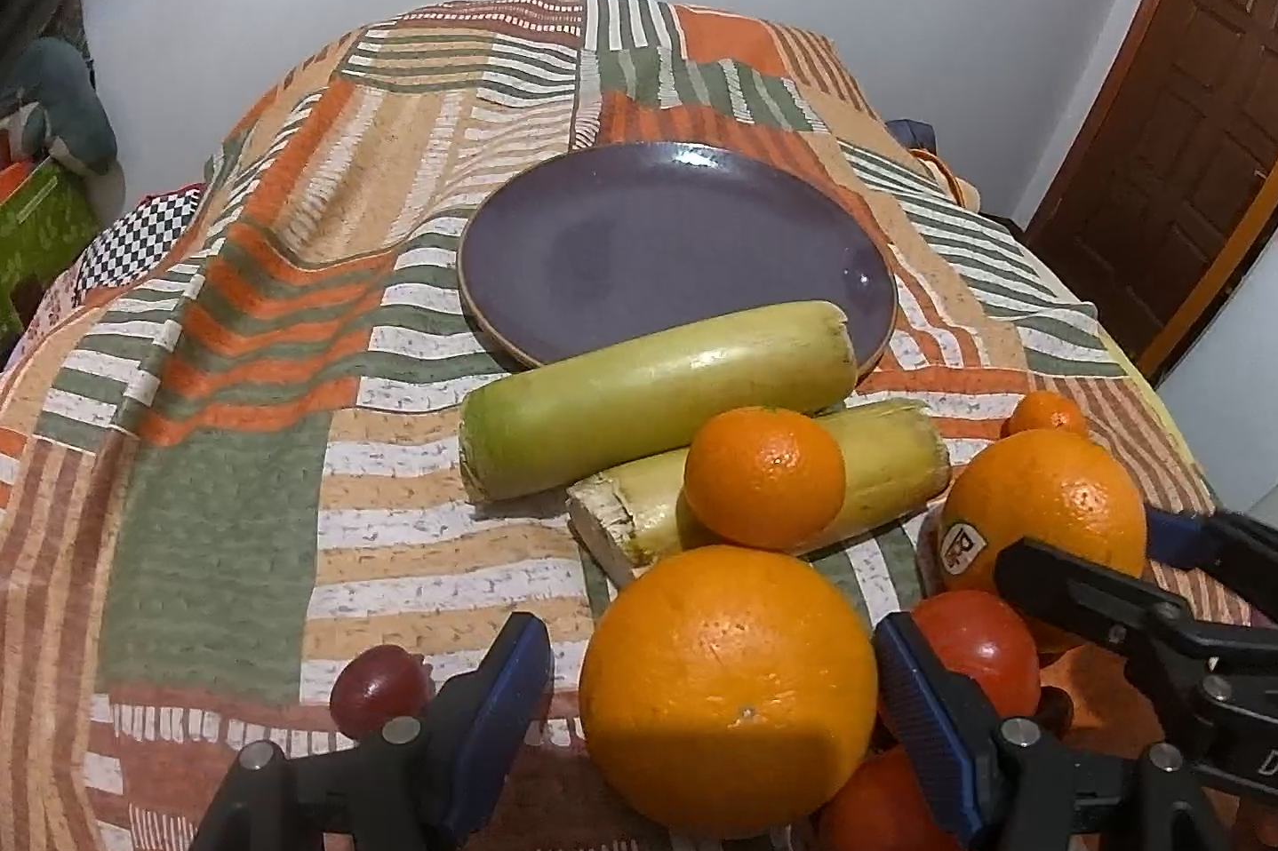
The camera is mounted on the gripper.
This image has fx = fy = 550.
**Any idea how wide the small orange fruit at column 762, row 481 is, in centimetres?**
3.4

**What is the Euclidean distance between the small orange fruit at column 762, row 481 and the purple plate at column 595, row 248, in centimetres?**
16.6

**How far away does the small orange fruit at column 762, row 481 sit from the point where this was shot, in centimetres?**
10.6

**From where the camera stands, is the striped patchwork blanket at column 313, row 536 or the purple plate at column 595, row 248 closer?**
striped patchwork blanket

